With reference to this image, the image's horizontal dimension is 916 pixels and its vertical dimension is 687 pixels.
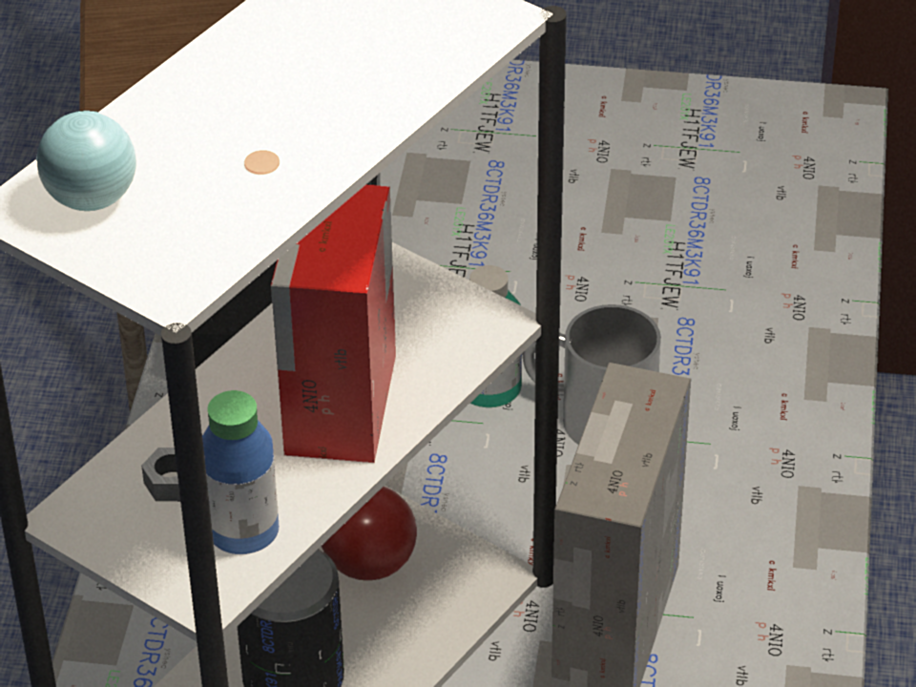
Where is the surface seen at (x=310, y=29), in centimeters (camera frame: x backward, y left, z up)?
(-170.9, 9.1, 19.4)

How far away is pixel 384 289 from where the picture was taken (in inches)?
70.00

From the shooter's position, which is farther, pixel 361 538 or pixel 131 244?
pixel 361 538

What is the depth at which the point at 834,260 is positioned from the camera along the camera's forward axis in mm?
2339

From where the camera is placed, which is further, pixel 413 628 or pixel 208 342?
pixel 208 342

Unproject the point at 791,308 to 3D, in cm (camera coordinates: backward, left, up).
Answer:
(-229.7, -27.7, 2.9)

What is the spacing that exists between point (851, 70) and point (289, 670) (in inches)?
51.49

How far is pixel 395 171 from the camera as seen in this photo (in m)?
2.430

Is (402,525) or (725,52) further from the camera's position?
(725,52)

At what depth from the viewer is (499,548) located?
2.095m

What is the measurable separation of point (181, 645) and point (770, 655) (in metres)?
0.433

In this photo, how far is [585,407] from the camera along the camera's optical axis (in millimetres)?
2151

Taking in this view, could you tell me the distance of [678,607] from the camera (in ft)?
6.765

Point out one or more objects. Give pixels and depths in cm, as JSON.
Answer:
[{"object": "coin", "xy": [261, 162], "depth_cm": 161.3}, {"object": "ball", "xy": [86, 160], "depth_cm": 154.7}]

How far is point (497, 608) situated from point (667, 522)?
0.157 m

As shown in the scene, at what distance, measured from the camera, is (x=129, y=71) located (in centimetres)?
300.9

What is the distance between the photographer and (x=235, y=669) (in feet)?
6.600

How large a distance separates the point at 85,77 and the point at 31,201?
1.432 m
